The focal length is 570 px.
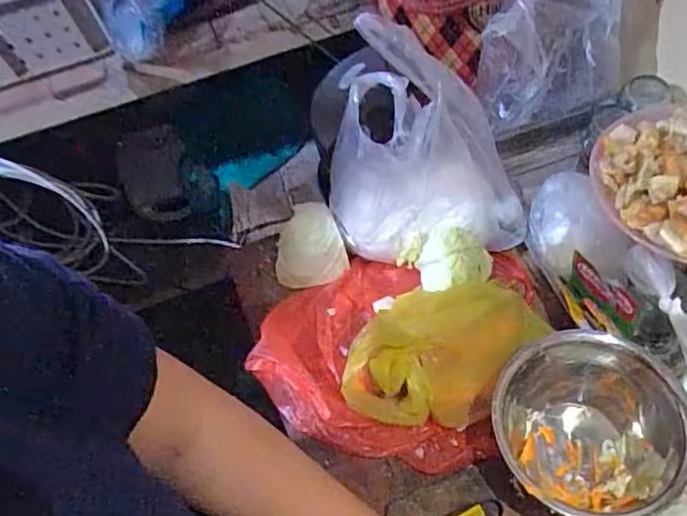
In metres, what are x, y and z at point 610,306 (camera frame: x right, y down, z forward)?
(0.277, 0.050, 0.557)

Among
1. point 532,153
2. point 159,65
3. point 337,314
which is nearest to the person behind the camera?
point 337,314

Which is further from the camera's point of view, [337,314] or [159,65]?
[159,65]

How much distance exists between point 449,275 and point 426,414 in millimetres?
160

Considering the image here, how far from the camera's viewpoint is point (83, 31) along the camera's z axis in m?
1.169

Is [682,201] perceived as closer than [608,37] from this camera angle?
Yes

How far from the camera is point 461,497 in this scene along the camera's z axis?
1.727ft

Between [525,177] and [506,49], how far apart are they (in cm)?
16.6

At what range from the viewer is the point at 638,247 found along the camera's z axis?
52.0 cm

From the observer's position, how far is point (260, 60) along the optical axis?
121.0 centimetres

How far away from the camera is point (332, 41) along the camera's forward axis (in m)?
1.169

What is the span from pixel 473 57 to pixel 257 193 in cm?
86.0

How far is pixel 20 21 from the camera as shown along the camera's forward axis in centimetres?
113.8

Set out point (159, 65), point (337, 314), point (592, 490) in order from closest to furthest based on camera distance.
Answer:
point (592, 490), point (337, 314), point (159, 65)

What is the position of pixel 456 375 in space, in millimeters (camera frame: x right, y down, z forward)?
(114, 117, 552)

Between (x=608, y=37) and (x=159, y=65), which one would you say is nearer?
(x=608, y=37)

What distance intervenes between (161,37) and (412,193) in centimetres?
78.9

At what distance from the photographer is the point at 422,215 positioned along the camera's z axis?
2.074 feet

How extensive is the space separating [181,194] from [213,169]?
0.106 metres

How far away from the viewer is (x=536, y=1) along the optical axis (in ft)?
2.271

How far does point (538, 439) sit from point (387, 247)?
0.265 m

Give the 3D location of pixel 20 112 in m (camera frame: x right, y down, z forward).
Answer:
(-0.580, -0.261, 1.193)

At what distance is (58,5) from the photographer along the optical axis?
113.3cm
